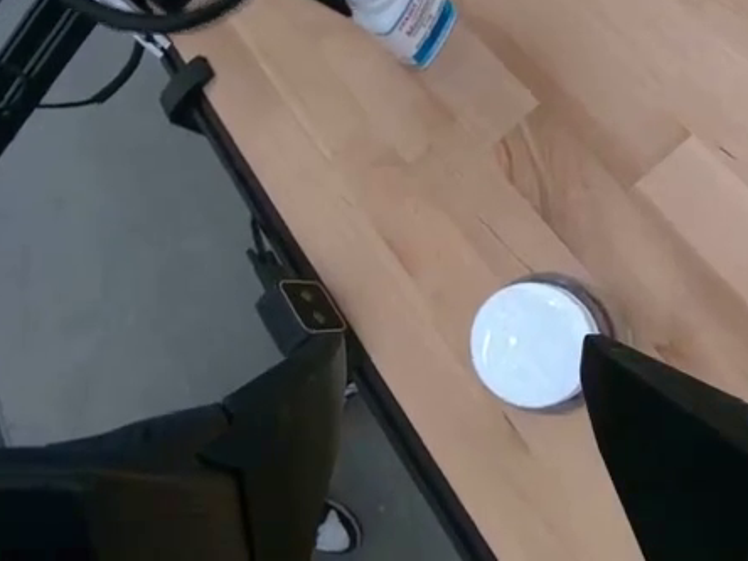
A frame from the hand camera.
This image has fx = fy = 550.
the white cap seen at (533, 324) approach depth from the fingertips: 0.097 metres
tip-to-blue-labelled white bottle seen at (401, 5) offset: 0.021 metres left, 0.085 metres up and 0.262 metres forward
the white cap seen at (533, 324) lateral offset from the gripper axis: 0.035 metres right
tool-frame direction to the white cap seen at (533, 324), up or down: down
